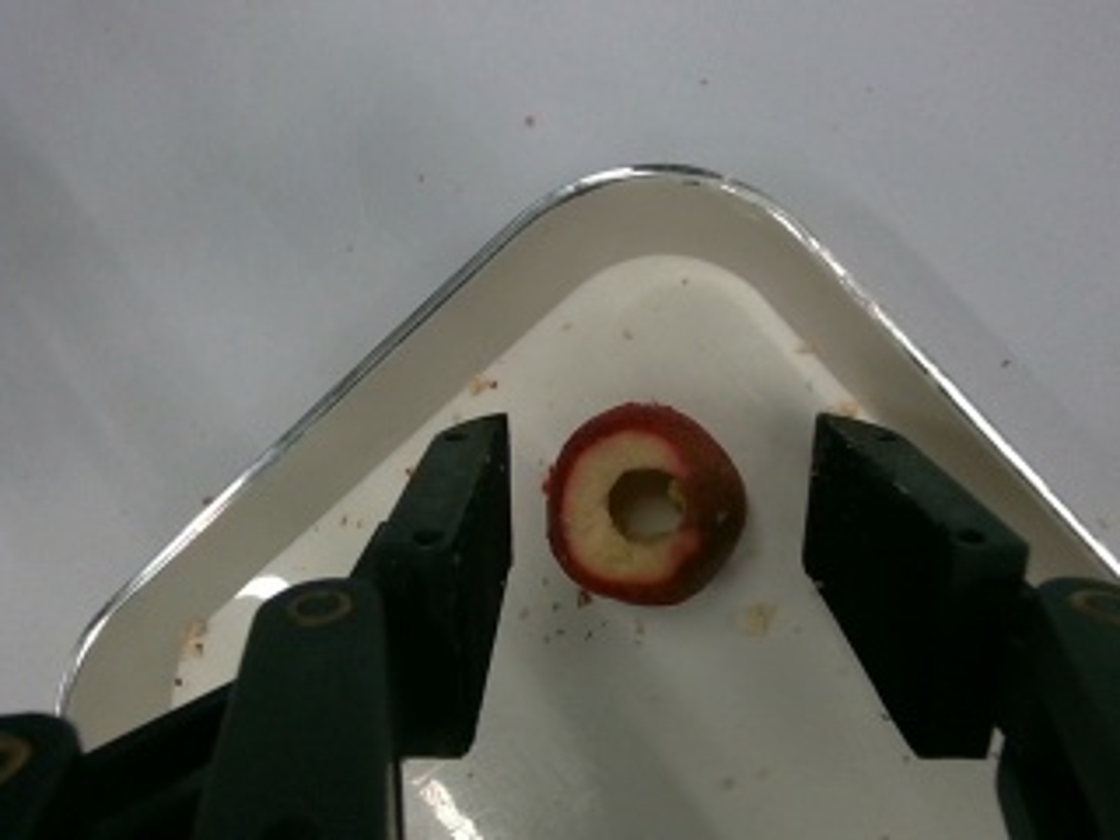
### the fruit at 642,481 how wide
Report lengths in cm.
2.7 centimetres

